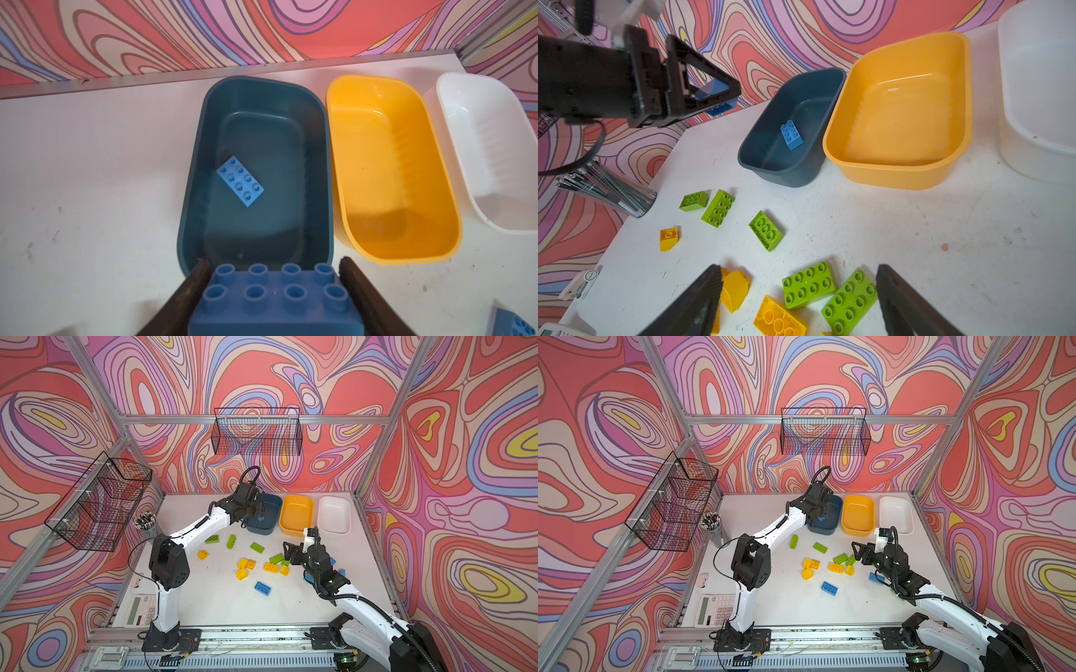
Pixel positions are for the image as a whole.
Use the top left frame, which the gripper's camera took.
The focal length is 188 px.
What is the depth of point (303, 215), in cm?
26.9
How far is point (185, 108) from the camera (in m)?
0.30
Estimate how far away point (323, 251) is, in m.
0.21
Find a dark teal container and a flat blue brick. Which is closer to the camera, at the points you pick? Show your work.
Dark teal container: at (192, 186), depth ≈ 20.5 cm
Flat blue brick: at (240, 180), depth ≈ 25.3 cm
Depths: 20.5 < 25.3
Closer to the camera: dark teal container
